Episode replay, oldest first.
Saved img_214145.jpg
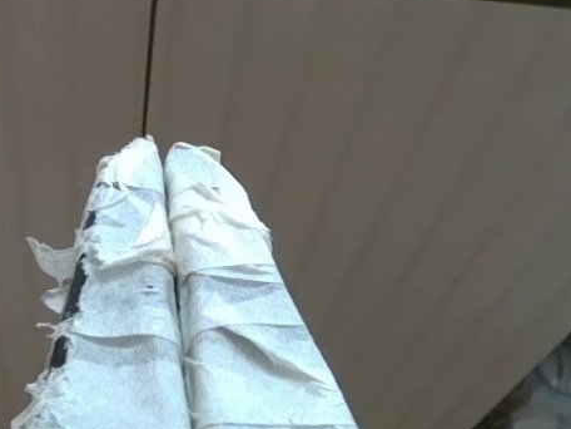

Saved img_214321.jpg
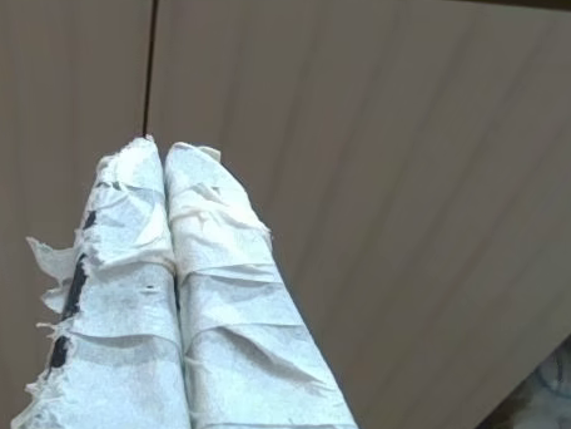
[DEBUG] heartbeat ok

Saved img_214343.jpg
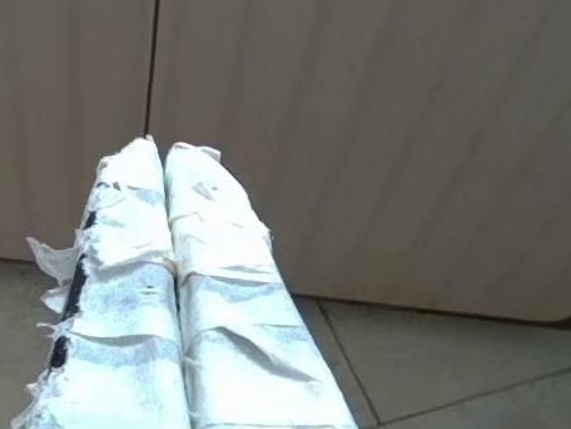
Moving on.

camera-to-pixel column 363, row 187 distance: 27.7 in.
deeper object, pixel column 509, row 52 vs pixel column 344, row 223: Pixel column 344, row 223.
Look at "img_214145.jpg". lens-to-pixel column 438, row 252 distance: 29.5 in.
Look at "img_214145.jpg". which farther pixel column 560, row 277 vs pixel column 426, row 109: Pixel column 560, row 277.
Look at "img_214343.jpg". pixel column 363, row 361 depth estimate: 33.7 in.
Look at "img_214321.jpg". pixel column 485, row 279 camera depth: 30.8 in.
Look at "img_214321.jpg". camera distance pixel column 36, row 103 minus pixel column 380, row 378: -14.1 in.
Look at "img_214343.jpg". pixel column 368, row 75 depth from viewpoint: 23.7 in.
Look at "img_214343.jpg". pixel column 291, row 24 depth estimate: 22.2 in.
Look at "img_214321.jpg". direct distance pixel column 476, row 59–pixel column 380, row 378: 18.5 in.
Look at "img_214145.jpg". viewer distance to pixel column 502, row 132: 24.6 in.
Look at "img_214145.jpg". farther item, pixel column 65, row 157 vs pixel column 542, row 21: Pixel column 65, row 157.
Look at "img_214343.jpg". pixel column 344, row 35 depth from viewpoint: 22.5 in.
